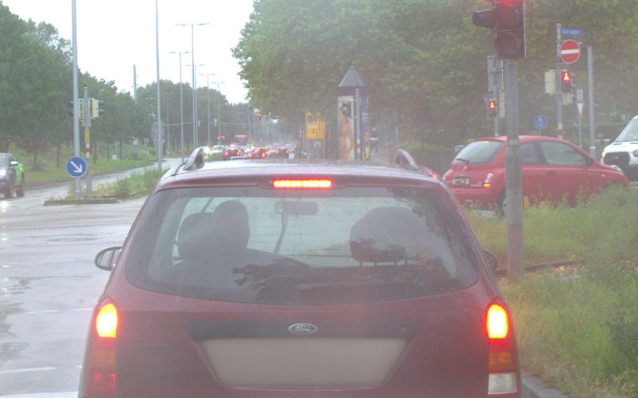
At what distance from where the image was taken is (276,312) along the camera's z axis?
6.12m

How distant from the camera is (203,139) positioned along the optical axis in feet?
20.2

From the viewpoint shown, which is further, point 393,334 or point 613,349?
point 613,349

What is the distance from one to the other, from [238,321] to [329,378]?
0.36m

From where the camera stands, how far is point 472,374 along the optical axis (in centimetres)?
610

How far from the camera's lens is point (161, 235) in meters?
6.15

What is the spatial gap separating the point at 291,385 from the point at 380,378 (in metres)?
0.31

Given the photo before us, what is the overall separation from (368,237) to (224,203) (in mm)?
508

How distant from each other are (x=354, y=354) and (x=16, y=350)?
3.81ft

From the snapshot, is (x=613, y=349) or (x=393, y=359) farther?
(x=613, y=349)

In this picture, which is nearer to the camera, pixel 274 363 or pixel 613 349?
pixel 274 363

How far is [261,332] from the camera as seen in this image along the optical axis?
20.0 ft

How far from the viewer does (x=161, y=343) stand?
6.13 metres

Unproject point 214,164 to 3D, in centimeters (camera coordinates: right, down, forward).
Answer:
(-36, -12, 613)

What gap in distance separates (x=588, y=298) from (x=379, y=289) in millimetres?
7629

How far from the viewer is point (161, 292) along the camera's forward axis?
241 inches

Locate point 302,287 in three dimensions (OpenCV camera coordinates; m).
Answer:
(-0.06, 0.30, 6.15)

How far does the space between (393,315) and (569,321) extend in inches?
251

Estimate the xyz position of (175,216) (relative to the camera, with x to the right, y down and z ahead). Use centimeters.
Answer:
(-50, 6, 616)

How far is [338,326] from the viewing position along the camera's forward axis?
6077mm

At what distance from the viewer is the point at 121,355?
6.14m
